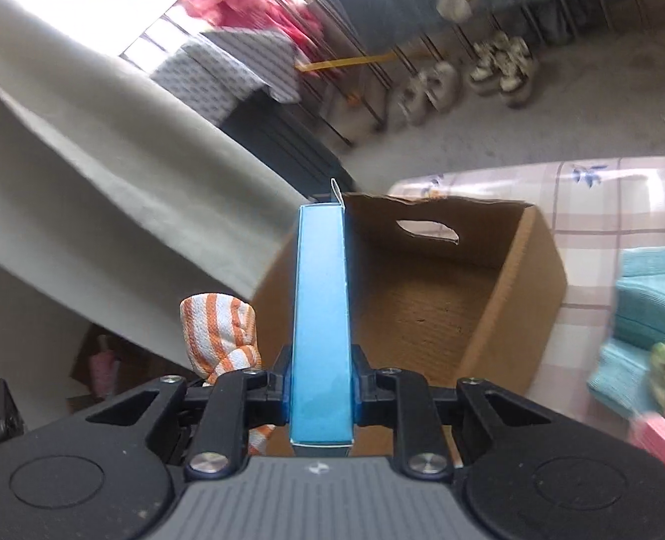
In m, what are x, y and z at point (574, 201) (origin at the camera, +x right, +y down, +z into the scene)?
(0.265, -0.074, 0.342)

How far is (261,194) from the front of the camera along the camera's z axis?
34.75 inches

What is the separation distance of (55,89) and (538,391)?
0.958 m

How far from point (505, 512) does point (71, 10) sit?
199.0 centimetres

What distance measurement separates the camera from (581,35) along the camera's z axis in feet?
3.032

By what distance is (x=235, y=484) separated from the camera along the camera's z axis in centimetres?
5.2

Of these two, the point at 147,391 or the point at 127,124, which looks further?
the point at 127,124

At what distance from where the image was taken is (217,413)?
73 millimetres

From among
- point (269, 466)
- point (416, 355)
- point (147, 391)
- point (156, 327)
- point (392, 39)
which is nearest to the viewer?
point (269, 466)

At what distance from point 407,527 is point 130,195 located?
751mm

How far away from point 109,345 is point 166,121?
0.749m

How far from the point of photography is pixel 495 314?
0.239 m

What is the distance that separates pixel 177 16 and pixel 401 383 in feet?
6.210

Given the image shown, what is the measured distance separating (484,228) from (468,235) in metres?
0.029

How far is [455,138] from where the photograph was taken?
1172 millimetres

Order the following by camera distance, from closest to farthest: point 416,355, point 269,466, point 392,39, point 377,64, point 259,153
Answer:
point 269,466
point 416,355
point 259,153
point 392,39
point 377,64

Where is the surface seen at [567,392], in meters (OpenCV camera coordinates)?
(0.204, 0.105, 0.266)

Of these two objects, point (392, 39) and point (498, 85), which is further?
point (392, 39)

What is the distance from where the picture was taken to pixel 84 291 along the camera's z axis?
0.705 meters

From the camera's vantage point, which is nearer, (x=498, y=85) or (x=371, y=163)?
(x=498, y=85)

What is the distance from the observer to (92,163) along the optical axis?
1.949 ft

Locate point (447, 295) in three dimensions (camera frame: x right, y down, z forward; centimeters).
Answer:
(13.2, 2.9, 41.5)

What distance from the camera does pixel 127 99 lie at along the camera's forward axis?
2.164 ft
